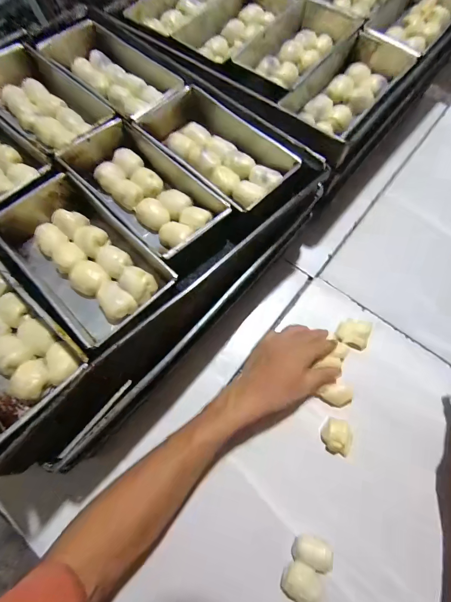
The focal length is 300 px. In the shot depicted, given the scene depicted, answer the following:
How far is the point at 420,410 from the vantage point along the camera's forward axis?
38.9 cm

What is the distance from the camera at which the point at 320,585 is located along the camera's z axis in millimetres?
320

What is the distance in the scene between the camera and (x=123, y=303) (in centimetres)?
31.2

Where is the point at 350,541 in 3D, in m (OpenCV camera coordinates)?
(0.147, 0.281, 0.349)

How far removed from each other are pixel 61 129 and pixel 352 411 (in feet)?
1.80

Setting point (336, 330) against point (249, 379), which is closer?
point (249, 379)

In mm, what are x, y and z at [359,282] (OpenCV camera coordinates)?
(320, -45, 713)

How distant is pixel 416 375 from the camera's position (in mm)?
408

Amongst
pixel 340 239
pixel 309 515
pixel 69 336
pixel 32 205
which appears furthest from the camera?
pixel 340 239

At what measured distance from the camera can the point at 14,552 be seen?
1.072 feet

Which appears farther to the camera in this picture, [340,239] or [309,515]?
[340,239]

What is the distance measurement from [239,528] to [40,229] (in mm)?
447

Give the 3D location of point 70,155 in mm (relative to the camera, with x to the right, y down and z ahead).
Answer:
(-187, -175, 359)

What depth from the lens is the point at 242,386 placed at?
0.34 m

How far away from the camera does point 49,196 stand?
1.130 ft

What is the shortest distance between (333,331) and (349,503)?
21.5 centimetres

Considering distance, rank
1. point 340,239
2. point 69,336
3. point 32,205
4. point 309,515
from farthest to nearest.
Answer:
point 340,239, point 309,515, point 32,205, point 69,336

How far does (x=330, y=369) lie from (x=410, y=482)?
6.19 inches

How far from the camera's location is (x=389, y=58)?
493 millimetres

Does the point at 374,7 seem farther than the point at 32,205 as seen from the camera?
Yes

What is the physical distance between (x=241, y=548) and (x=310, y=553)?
0.302 ft

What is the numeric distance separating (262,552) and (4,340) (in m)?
0.39

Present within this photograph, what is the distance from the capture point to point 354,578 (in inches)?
13.10
